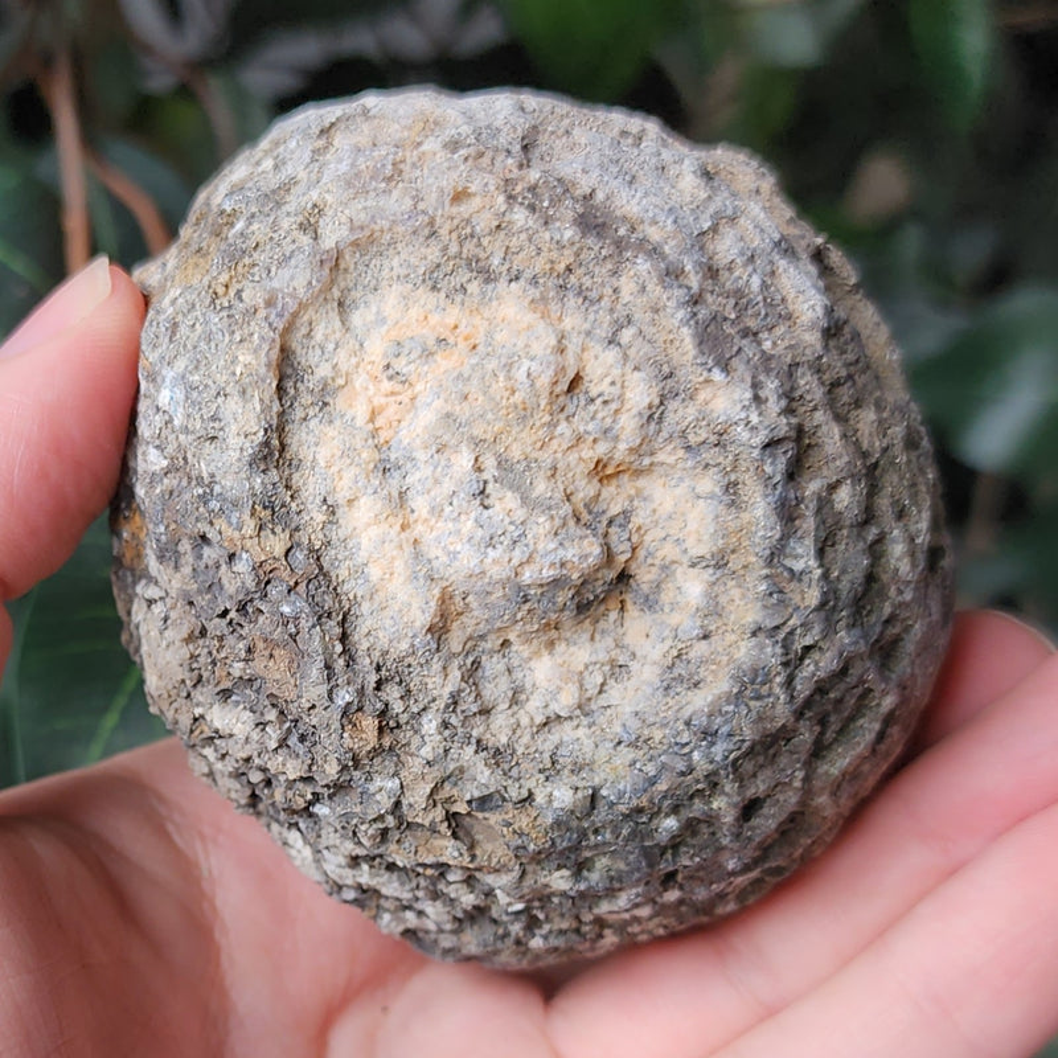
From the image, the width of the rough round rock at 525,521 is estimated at 8.8 cm.
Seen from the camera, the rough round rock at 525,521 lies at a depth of 16.4 cm.
